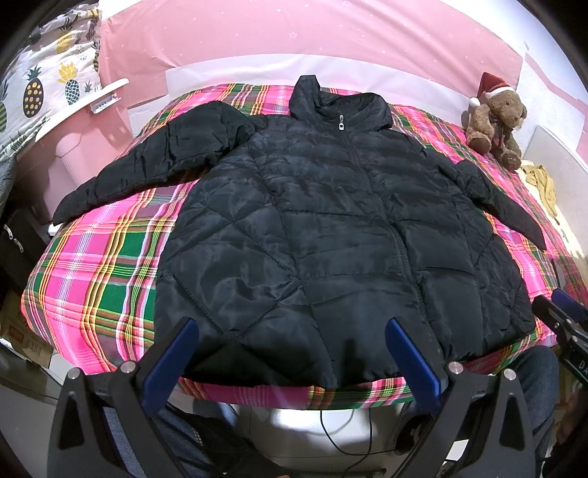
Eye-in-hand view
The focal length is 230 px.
### Is the spot at pixel (242, 161) or the spot at pixel (237, 70) the nearer one?
the spot at pixel (242, 161)

### Is the spot at pixel (340, 369) or the spot at pixel (259, 138) the nearer one?
the spot at pixel (340, 369)

### Is the spot at pixel (131, 214) or the spot at pixel (202, 85) the nearer one?
the spot at pixel (131, 214)

### Is the spot at pixel (130, 279) less than 15cm from the camera? (Y/N)
N

### Calculate the distance from the spot at pixel (130, 279) to the spot at pixel (237, 70). In centimetres, please.
90.4cm

### How far is it from the spot at pixel (340, 369) over to the spot at pixel (259, 138) in centimetres?
36.1cm

